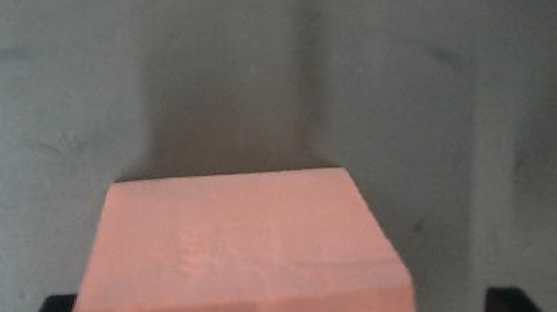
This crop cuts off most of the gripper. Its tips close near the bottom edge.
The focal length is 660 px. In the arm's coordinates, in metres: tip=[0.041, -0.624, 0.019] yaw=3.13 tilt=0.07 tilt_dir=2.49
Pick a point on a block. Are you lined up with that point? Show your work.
Block: pixel (249, 294)
Going straight down, the gripper lands at: (270, 266)
Offset right in the picture ≈ -0.009 m
Offset up in the picture ≈ 0.024 m, ignoring height (the point only appears below the landing spot because of the viewpoint)
Picture right, in the arm's axes = (cos(yaw), sin(yaw)) = (cos(3.13), sin(3.13)) = (-1.000, 0.012)
Picture up, in the arm's axes = (-sin(yaw), cos(yaw)) = (-0.012, -1.000)
Move = offset right * picture right + offset up * picture up = -0.009 * (-1.000, 0.012) + 0.024 * (-0.012, -1.000) = (0.009, -0.024) m
Target = tip + move = (0.041, -0.624) + (0.009, -0.024) = (0.050, -0.648) m
Distance to move = sqrt(0.009^2 + (-0.024)^2) = 0.026 m
Lined up (within 0.02 m)? 0.026 >= 0.02, so no
